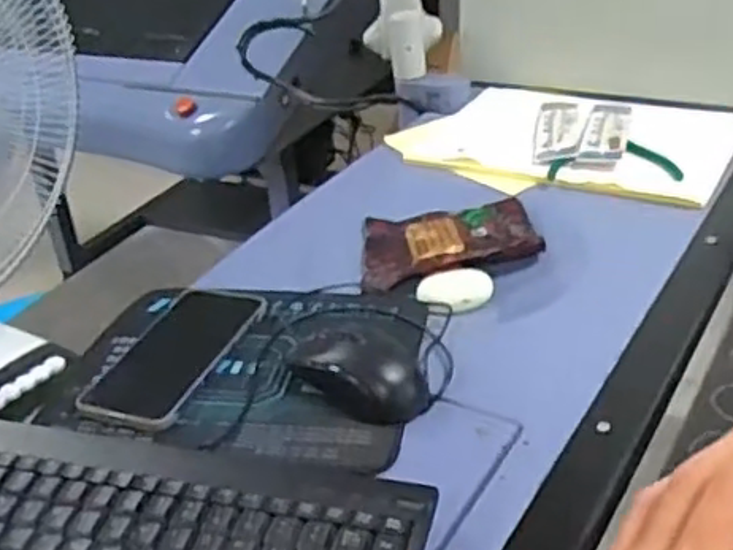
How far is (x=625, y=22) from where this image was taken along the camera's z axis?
103.1 cm

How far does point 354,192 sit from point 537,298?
0.822 ft

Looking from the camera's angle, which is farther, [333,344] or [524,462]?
[333,344]

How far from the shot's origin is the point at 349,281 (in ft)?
2.629

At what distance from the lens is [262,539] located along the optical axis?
48.2 cm

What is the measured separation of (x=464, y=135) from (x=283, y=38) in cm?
68.4

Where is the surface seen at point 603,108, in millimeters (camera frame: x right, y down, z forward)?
(271, -190, 1020)

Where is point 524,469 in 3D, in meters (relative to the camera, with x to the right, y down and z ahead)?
(0.096, 0.119, 0.550)

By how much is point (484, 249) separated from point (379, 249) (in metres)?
0.102

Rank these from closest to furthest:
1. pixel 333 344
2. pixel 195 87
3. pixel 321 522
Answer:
pixel 321 522, pixel 333 344, pixel 195 87

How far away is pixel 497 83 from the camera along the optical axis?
1124mm

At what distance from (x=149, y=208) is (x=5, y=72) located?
185.3cm

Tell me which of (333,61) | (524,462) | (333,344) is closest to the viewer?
(524,462)

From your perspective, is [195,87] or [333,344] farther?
[195,87]

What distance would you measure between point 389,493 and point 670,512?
0.711ft

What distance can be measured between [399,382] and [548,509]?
0.134 m

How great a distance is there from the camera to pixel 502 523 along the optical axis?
0.513 m

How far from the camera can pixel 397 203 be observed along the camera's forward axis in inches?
35.03

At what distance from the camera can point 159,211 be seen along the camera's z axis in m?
2.846

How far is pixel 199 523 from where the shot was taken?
0.494 m

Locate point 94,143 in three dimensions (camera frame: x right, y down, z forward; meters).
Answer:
(-0.497, -0.241, 1.617)

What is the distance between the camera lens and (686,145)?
92.6 centimetres

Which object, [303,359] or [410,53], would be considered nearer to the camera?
[303,359]
